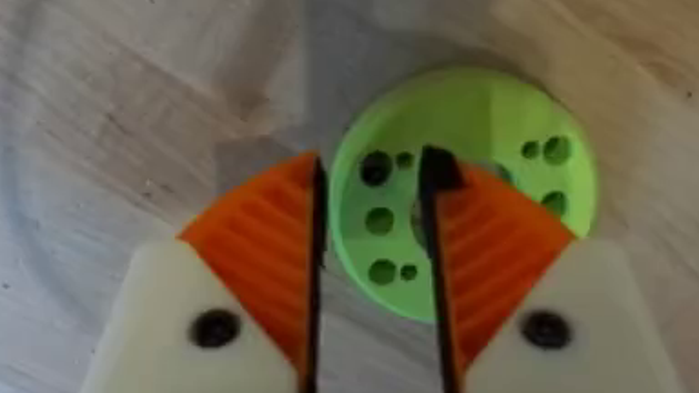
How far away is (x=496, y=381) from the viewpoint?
12.9 cm

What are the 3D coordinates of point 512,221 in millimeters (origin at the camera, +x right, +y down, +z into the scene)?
(42, 6, 173)

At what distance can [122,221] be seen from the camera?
22.8 cm

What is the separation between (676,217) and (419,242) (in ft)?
0.326

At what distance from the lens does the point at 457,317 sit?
14.7 centimetres

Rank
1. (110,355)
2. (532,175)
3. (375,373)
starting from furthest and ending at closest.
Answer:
1. (375,373)
2. (532,175)
3. (110,355)

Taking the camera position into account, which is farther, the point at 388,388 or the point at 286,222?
the point at 388,388

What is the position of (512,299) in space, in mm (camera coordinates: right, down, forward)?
(37, 23, 151)

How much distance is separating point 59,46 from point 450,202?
0.130 metres

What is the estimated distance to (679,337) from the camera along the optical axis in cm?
26.0

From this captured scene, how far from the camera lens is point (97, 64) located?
0.687ft

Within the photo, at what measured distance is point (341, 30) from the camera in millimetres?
211

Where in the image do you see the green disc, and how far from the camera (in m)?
(505, 124), 0.209 m

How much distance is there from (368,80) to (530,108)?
53mm

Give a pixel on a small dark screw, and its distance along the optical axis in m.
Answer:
(375, 170), 0.214 m

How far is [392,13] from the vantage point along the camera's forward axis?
0.689 feet

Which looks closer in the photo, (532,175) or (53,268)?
(532,175)

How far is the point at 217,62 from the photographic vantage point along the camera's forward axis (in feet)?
0.694

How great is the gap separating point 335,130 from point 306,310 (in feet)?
0.281
